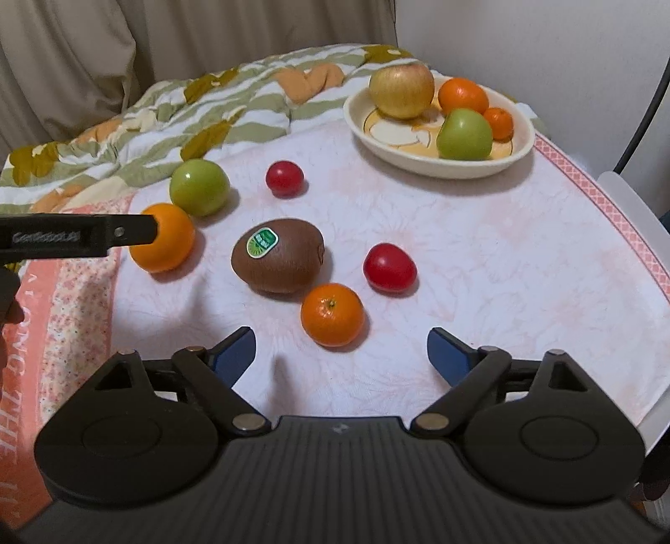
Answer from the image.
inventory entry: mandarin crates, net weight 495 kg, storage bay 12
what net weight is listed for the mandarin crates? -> the listed net weight is 495 kg.
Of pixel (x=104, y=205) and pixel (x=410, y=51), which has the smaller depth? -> pixel (x=104, y=205)
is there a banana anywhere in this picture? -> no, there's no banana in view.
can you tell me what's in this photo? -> a dark gripper is reaching toward a cloth-covered table with round fruits and a brown kiwi-like one on it, plus a pale bowl of more fruit and a patterned fabric behind.
